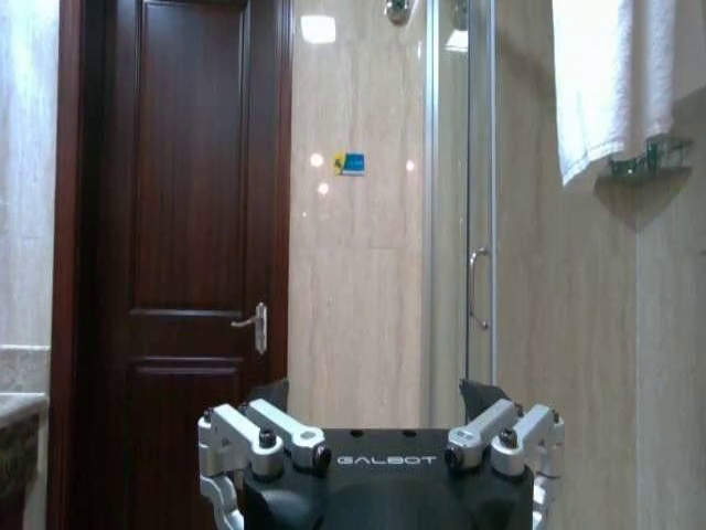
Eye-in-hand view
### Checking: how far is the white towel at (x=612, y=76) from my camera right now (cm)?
About 58.0 cm

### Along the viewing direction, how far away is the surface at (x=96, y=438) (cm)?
About 130.3 cm

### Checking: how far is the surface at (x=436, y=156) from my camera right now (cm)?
About 129.2 cm

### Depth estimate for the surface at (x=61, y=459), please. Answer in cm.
About 119.1 cm

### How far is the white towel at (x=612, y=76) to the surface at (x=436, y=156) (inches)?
About 28.6 in

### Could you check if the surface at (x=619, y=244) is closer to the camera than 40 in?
No

